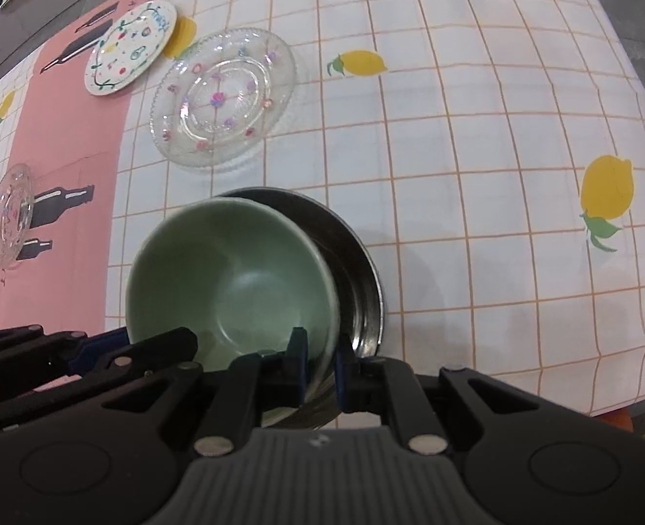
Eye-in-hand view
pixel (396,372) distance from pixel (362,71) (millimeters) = 268
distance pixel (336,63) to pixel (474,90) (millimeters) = 120
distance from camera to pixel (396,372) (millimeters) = 92
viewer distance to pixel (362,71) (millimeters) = 279
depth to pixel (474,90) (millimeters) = 255
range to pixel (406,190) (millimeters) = 260
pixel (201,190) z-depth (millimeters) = 301
